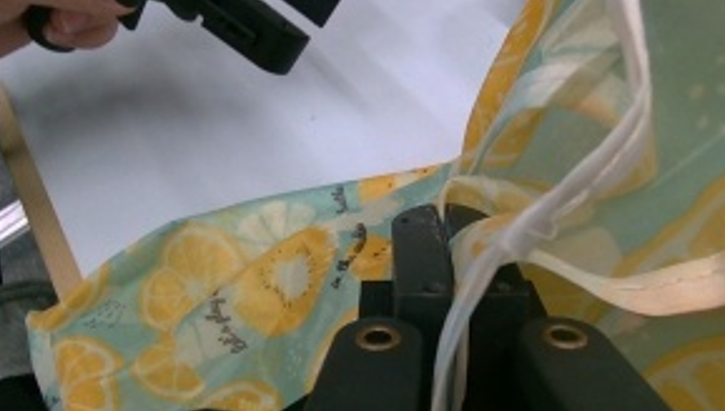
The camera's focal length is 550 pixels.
Which is closer: the desk near x=229, y=124, pixel x=625, y=409?
pixel x=625, y=409
how far is it pixel x=502, y=382 to pixel x=21, y=83
(Unit: cm) No need to be exact. Leave out the unit.
40
Which one is more in the foreground, pixel x=46, y=369 or pixel x=74, y=171?
pixel x=46, y=369
Quick check: how far is pixel x=74, y=171 from the desk near x=229, y=124, in cm? No need to be exact. Leave out the unit.
9
So how far away from us is pixel x=33, y=68 in this picture, in cm? No need to be exact. Leave out the unit.
38
Work out whether pixel x=272, y=78 or pixel x=502, y=382 is the more distant one.
pixel x=272, y=78
Less than 84 centimeters between the lens and pixel x=21, y=83? Answer yes or no.
yes
How far does pixel x=625, y=409 sit from pixel x=33, y=68, in cm? No need to be exact. Leave out the unit.
42
